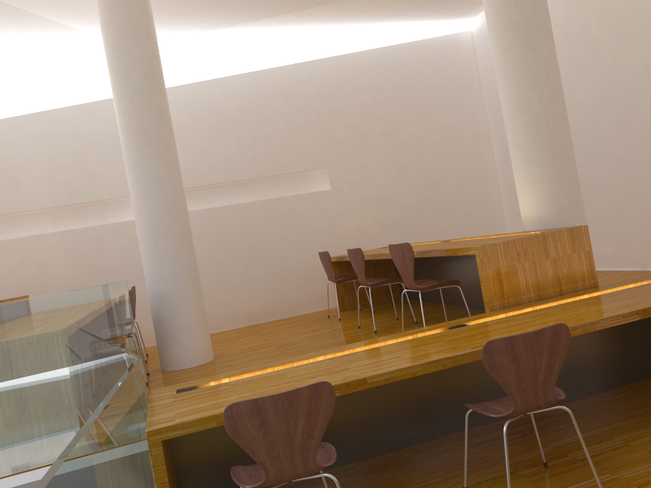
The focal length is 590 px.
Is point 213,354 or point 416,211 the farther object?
point 416,211

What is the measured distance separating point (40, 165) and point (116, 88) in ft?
6.71

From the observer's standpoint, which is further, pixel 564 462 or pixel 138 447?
pixel 564 462

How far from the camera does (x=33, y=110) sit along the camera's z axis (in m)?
6.28

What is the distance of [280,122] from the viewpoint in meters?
6.87

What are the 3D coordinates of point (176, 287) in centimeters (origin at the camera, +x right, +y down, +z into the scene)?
(-117, 34, 464)

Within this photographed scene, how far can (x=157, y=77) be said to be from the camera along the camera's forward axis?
474 cm

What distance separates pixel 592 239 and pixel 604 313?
367cm

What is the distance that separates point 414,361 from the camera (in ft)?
8.17

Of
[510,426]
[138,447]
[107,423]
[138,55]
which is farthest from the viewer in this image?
[138,55]

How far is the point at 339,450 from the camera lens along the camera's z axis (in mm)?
3076

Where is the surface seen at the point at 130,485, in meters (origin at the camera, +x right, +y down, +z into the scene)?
(-0.69, 0.85, 2.09)

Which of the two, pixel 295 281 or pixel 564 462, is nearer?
pixel 564 462

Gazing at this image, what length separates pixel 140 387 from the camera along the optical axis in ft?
8.78

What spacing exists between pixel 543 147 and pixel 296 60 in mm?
3847

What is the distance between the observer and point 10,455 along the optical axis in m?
2.67

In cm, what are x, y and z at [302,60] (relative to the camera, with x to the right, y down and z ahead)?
(-28, -221, 709)

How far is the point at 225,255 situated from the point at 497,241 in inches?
147

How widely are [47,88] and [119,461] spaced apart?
548 cm

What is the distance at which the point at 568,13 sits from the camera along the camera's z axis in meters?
5.90

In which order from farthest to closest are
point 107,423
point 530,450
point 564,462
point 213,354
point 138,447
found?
point 213,354, point 530,450, point 564,462, point 138,447, point 107,423

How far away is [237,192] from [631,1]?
437 centimetres

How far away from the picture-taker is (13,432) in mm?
2674
